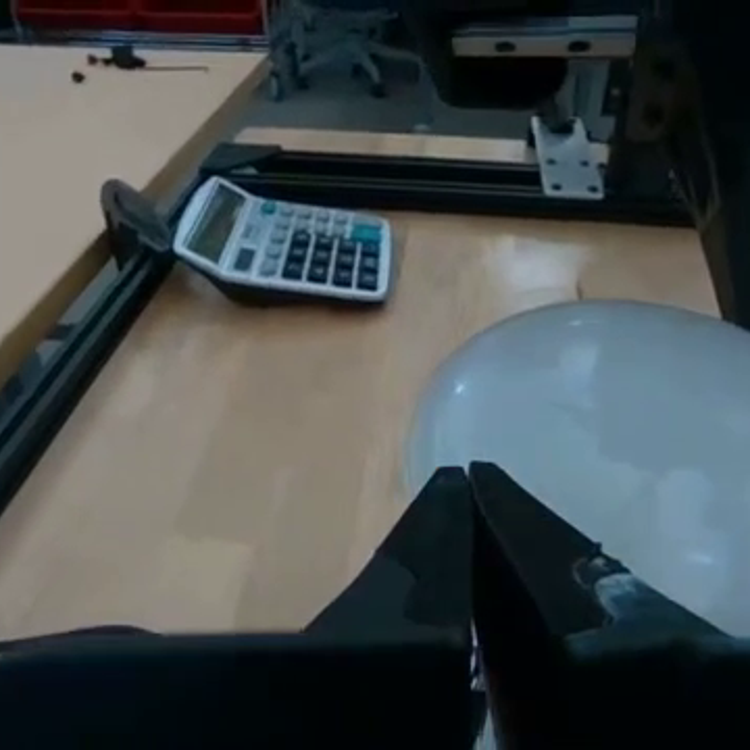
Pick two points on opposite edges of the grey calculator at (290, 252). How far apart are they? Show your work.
Actual span ~ 14.8 cm
Edge pixels: (176, 225), (393, 277)
Span in the image = sqrt((393 - 176)**2 + (277 - 225)**2) = 223 px
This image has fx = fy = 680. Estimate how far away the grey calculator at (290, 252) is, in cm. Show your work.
Depth = focal length * actual span / span in the image = 680 * 14.8 / 223 = 45.1 cm
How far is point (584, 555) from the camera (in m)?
0.07
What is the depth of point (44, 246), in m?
0.50
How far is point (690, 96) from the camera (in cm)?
15.9
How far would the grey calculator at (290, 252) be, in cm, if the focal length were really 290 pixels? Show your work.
Depth = focal length * actual span / span in the image = 290 * 14.8 / 223 = 19.2 cm
